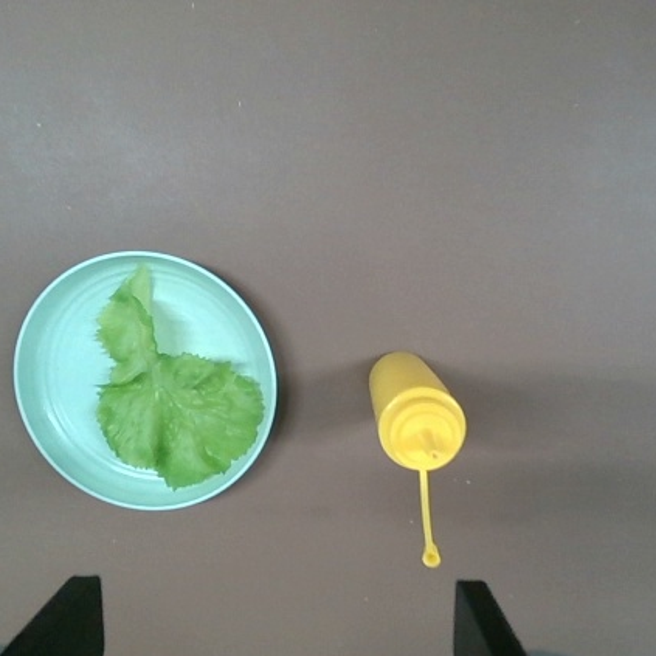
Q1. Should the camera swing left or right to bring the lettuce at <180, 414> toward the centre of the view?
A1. left

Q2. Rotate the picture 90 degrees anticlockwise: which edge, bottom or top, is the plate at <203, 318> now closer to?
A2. bottom

